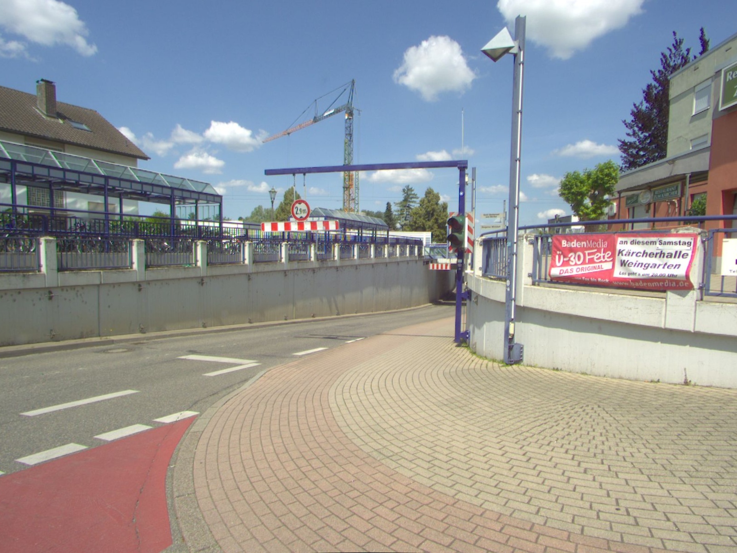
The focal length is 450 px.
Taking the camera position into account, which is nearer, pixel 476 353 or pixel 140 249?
pixel 476 353

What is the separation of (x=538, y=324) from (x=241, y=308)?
12942 millimetres

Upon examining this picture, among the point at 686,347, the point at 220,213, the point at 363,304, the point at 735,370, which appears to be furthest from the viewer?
the point at 363,304

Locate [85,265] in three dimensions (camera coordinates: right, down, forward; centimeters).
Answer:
(-760, -28, 1211)

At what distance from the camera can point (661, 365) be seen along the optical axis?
18.5 feet

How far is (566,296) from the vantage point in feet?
21.9

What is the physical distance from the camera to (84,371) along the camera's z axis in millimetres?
8323

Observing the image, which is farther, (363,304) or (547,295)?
(363,304)

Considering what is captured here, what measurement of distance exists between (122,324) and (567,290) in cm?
1178

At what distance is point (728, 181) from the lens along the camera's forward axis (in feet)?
38.0

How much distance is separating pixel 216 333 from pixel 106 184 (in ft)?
19.5

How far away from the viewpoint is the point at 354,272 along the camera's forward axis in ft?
89.4

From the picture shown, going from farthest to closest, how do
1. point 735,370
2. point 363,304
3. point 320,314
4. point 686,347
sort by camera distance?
point 363,304 → point 320,314 → point 686,347 → point 735,370

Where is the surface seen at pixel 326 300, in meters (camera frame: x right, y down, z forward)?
(-2.27, 1.23, 24.10)

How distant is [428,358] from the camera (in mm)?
9479

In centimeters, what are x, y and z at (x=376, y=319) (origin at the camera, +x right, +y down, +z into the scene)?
(45, 230, 2525)

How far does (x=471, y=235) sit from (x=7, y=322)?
11.1 m

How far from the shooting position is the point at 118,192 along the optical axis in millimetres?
16918

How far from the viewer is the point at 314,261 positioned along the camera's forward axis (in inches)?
889

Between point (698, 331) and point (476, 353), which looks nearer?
point (698, 331)

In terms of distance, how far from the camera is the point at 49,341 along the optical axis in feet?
35.9

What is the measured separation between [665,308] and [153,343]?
11.8 metres

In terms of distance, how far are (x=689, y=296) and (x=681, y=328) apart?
15.2 inches
